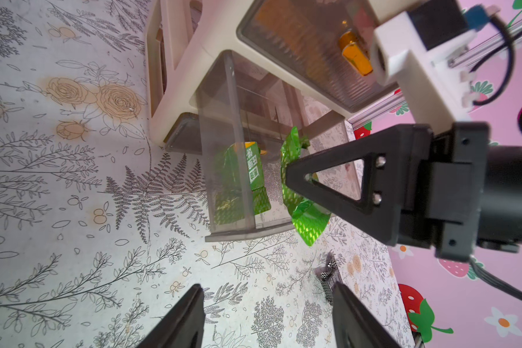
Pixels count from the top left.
If you want to line up with the floral-print table sheet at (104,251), is it a left or a right move? Answer: Left, that's it.
how far do I still have to push forward to be even with the floral-print table sheet Answer: Roughly 6.5 centimeters ahead of the tips.
